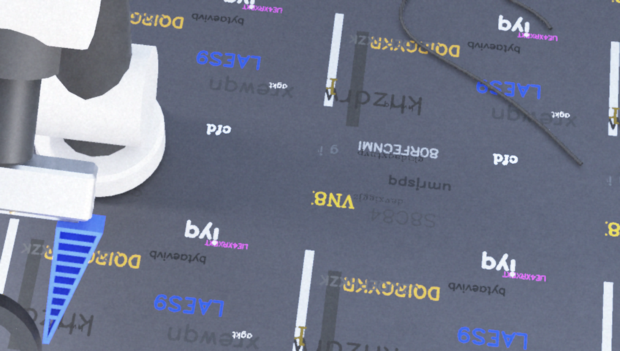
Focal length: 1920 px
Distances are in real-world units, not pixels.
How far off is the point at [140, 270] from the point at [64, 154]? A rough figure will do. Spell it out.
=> Fourteen centimetres
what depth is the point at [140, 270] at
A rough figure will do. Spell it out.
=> One hundred ninety centimetres
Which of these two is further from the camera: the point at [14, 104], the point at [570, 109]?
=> The point at [570, 109]
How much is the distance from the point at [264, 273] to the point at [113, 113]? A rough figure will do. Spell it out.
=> Twenty-two centimetres
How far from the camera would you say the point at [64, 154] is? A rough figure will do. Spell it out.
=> One hundred ninety-three centimetres
